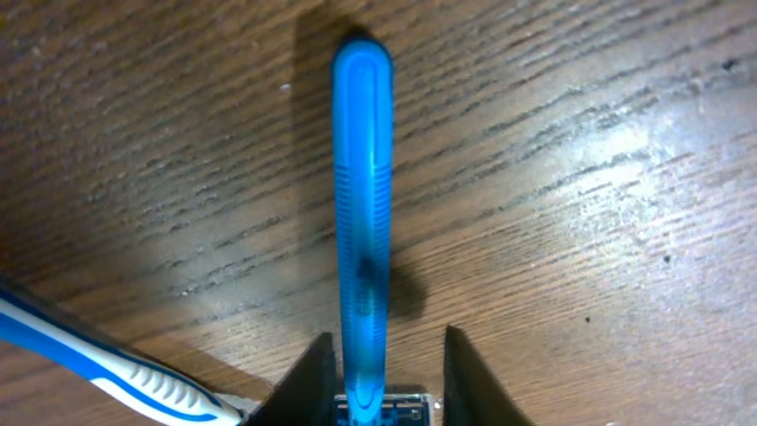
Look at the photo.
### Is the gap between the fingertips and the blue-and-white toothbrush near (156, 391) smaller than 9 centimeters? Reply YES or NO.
YES

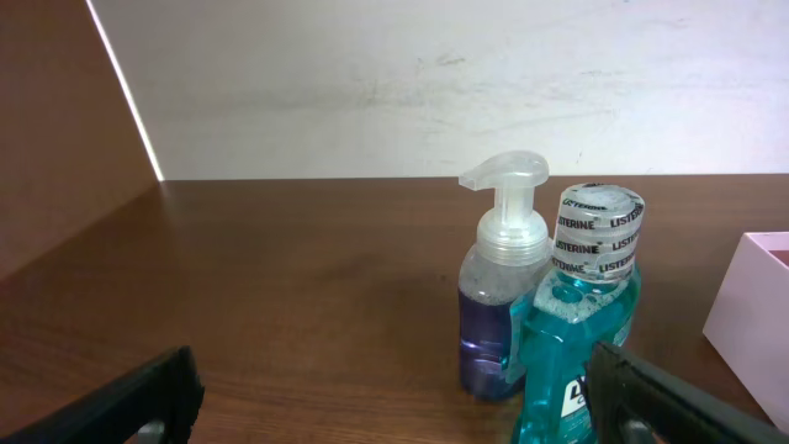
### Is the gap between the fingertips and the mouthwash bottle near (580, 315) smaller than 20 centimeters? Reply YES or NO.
YES

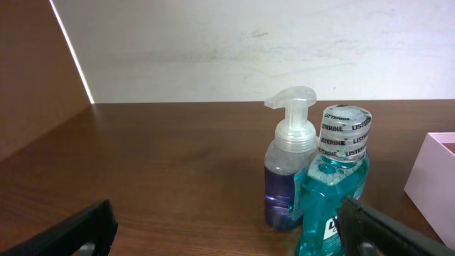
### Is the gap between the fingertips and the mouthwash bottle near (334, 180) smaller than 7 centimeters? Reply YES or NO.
NO

